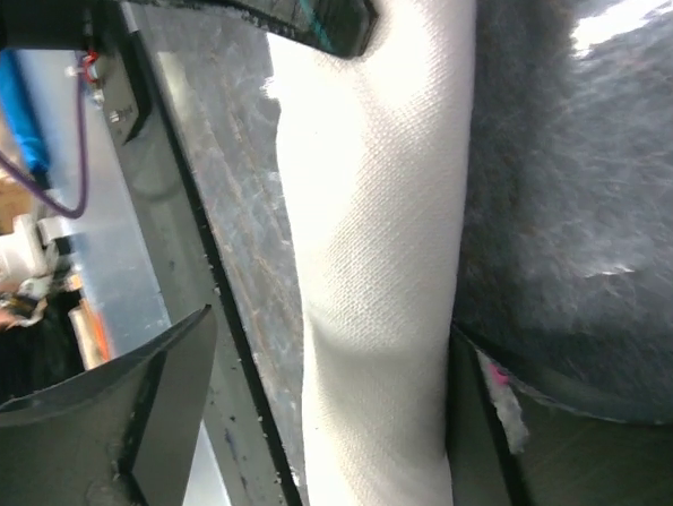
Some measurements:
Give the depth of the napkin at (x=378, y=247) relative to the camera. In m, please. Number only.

0.107

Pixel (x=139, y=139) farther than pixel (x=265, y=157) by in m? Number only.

0.121

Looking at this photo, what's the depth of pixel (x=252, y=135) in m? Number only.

0.212

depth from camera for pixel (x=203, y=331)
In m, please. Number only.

0.134

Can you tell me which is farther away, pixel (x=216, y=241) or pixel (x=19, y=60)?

pixel (x=19, y=60)

